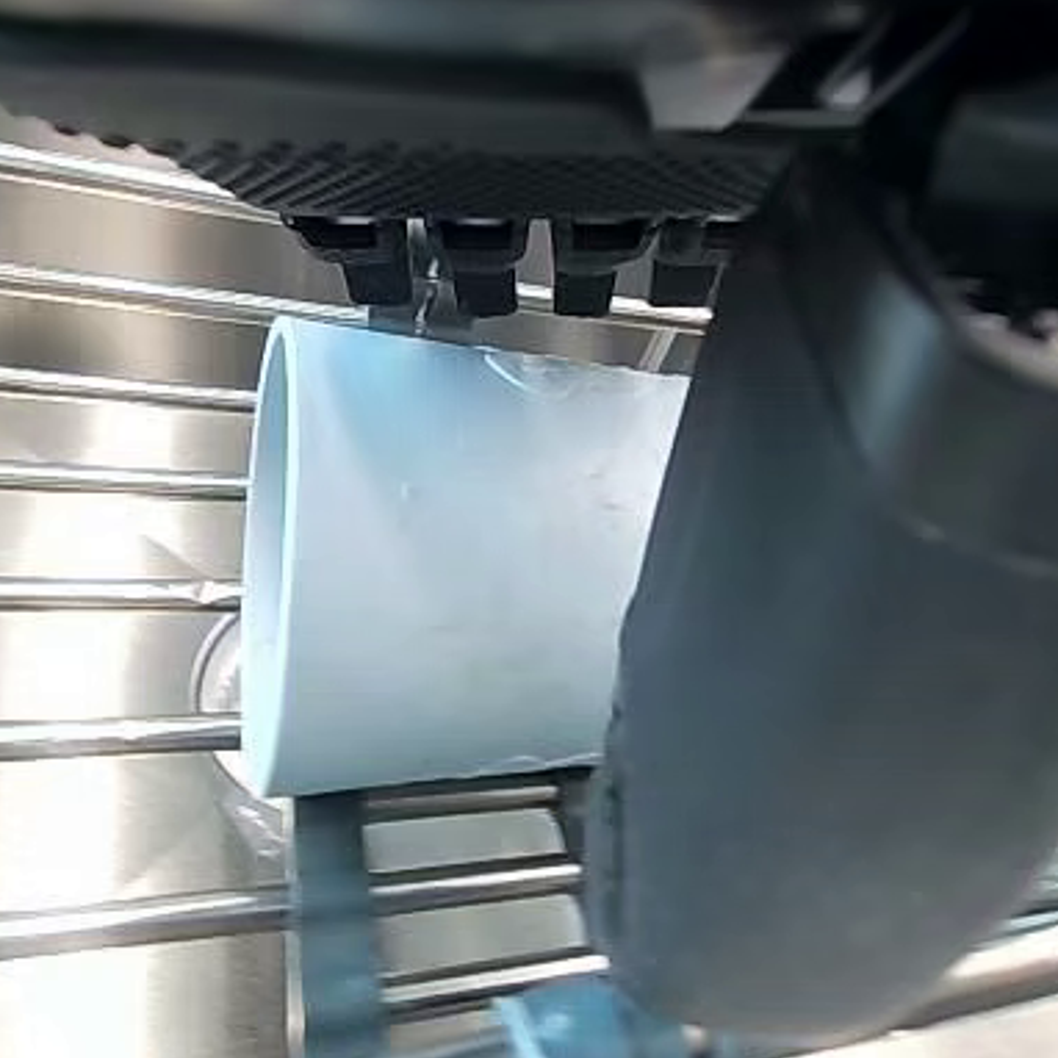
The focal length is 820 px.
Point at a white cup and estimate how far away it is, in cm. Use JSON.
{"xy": [452, 502], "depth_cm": 12.8}
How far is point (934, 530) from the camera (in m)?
0.047
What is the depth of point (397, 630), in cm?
12.4
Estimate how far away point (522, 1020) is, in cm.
10.8
